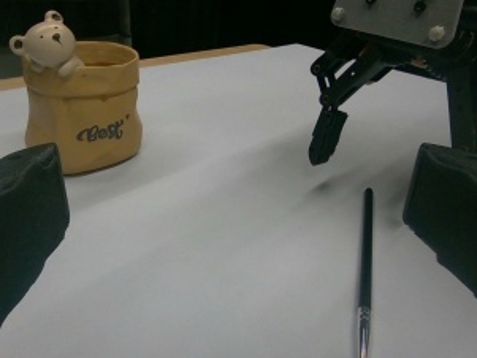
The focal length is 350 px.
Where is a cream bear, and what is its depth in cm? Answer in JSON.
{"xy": [46, 45], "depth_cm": 19.2}
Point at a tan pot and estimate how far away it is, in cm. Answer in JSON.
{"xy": [83, 114], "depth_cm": 22.3}
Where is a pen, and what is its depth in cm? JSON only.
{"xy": [368, 211], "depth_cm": 22.9}
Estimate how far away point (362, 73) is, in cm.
21.4
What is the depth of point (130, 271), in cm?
17.7
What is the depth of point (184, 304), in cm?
16.3
